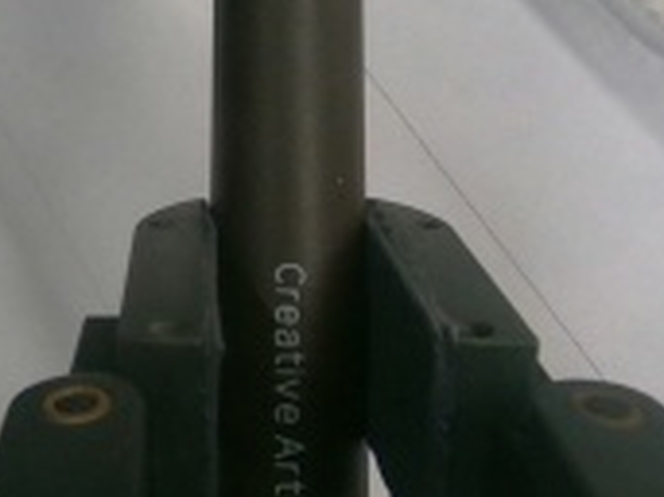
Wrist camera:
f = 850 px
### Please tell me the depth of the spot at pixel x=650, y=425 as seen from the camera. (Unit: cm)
Approximately 7.1 cm.

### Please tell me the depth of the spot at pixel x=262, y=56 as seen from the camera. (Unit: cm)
Approximately 8.3 cm.

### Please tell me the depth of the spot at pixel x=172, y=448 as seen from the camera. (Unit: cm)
Approximately 6.8 cm.

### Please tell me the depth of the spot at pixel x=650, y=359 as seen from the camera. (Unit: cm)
Approximately 21.5 cm.

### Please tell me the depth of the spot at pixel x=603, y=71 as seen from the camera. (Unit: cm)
Approximately 24.7 cm.

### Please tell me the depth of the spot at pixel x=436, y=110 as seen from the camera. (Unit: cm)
Approximately 23.0 cm.

